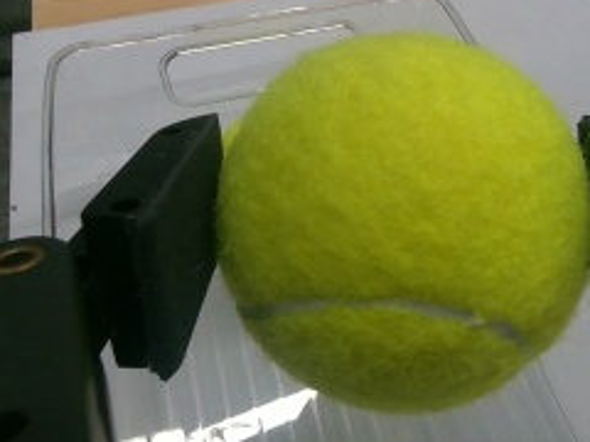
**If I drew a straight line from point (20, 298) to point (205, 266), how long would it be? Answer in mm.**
33mm or so.

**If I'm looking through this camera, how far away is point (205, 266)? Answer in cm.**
Approximately 9.9cm.

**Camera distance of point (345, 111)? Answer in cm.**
Its depth is about 7.5cm.

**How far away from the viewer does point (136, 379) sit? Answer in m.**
0.217m or so.

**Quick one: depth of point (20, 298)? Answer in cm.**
The depth is 7.1cm.

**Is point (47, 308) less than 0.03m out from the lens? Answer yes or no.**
no

